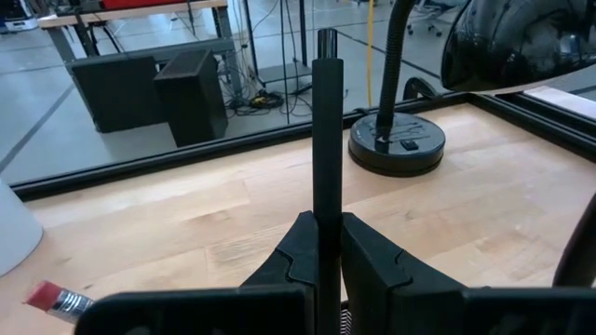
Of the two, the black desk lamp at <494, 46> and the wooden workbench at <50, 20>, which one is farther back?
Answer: The more distant is the wooden workbench.
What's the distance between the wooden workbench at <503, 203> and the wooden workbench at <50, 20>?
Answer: About 266.1 cm, straight-line.
